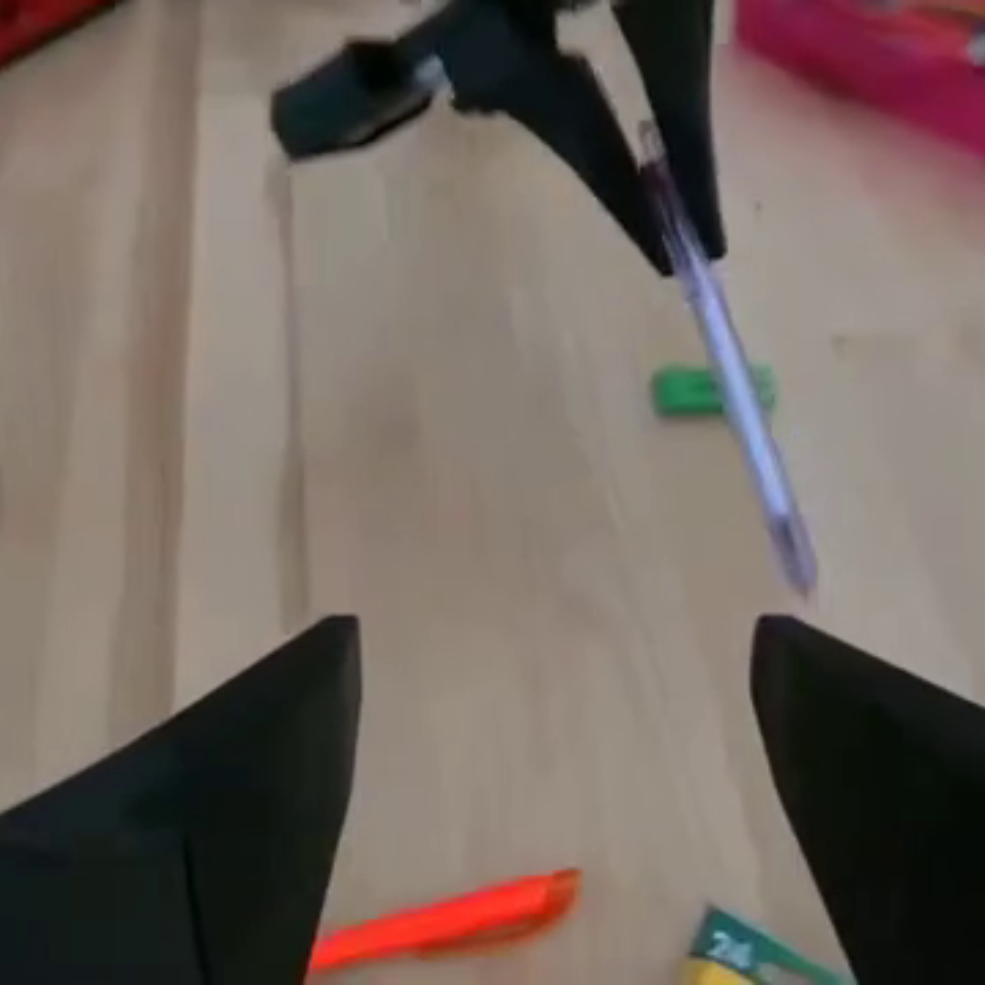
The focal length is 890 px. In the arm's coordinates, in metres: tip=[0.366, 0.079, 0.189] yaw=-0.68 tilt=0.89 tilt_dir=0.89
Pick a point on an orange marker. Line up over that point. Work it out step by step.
Orange marker: pixel (499, 915)
Where the gripper would land: (505, 873)
Error right in the picture ≈ -0.002 m
Error up in the picture ≈ -0.013 m
Picture right, in the arm's axes = (cos(yaw), sin(yaw)) = (cos(-0.68), sin(-0.68)) = (0.778, -0.629)
Picture up, in the arm's axes = (-sin(yaw), cos(yaw)) = (0.629, 0.778)
Move = error right * picture right + error up * picture up = -0.002 * (0.778, -0.629) + (-0.013) * (0.629, 0.778) = (-0.010, -0.009) m
Target = tip + move = (0.366, 0.079) + (-0.010, -0.009) = (0.356, 0.070) m
Length of the move = sqrt((-0.010)^2 + (-0.009)^2) = 0.013 m
Lined up to begin with (within 0.02 m)? 0.013 < 0.02, so yes
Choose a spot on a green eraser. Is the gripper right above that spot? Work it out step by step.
Green eraser: pixel (688, 392)
Where the gripper would land: (505, 873)
Error right in the picture ≈ 0.079 m
Error up in the picture ≈ 0.185 m
Picture right, in the arm's axes = (cos(yaw), sin(yaw)) = (cos(-0.68), sin(-0.68)) = (0.778, -0.629)
Picture up, in the arm's axes = (-sin(yaw), cos(yaw)) = (0.629, 0.778)
Move = error right * picture right + error up * picture up = 0.079 * (0.778, -0.629) + 0.185 * (0.629, 0.778) = (0.178, 0.094) m
Target = tip + move = (0.366, 0.079) + (0.178, 0.094) = (0.544, 0.173) m
Length of the move = sqrt(0.178^2 + 0.094^2) = 0.201 m
Lined up (within 0.02 m)? 0.201 >= 0.02, so no
